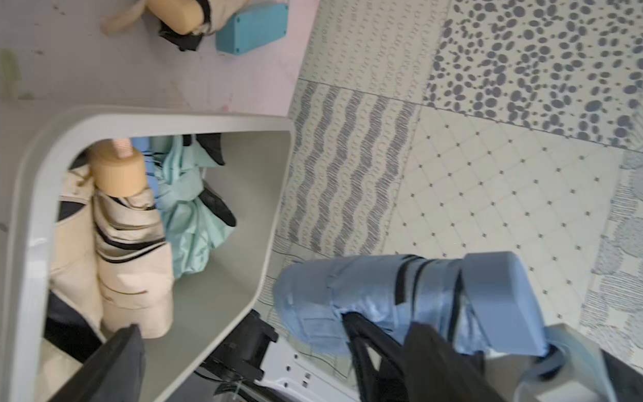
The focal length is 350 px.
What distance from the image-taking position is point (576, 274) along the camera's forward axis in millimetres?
700

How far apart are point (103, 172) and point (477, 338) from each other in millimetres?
240

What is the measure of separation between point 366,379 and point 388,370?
1.6cm

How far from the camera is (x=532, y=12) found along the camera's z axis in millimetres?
704

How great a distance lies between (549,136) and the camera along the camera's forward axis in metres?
0.70

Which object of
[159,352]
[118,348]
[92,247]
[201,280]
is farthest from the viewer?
[201,280]

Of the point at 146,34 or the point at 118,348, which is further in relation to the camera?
the point at 146,34

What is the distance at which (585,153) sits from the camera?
68.9 cm

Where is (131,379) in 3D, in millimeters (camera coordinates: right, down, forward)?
(-50, 43, 90)

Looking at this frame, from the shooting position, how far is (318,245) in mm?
811

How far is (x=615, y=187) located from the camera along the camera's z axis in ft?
2.23

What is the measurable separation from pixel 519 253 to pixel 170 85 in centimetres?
67.1

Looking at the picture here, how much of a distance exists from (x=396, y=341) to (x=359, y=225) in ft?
1.80

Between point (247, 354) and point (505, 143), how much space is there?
590 mm

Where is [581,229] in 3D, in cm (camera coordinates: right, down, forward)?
(45.0, 3.8, 69.4)

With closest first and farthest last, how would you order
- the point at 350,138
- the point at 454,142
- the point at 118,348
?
the point at 118,348 < the point at 454,142 < the point at 350,138

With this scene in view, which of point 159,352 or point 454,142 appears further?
point 454,142

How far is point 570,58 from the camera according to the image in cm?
69.1

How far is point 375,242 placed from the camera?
2.564 feet

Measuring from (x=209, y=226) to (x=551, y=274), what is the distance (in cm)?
62.8

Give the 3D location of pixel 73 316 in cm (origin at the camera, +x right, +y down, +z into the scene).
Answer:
(-14.6, 6.3, 19.5)

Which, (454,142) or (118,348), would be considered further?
(454,142)

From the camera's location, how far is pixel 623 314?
0.69 metres
